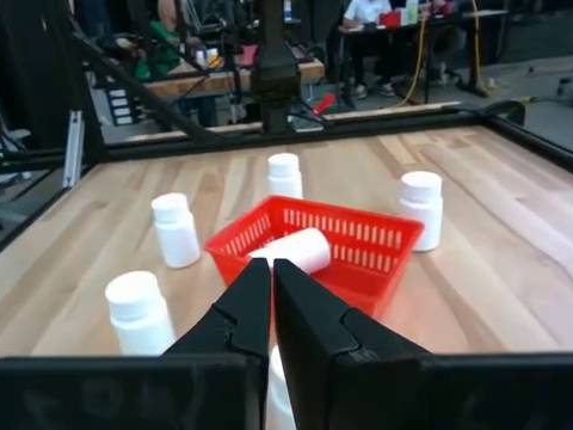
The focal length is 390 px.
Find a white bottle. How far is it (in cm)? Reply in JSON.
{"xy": [173, 220], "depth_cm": 38.3}
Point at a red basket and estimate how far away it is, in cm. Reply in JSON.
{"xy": [371, 238], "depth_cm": 34.0}
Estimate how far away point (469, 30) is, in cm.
431.0
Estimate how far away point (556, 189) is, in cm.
45.4
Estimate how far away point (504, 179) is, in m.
0.493
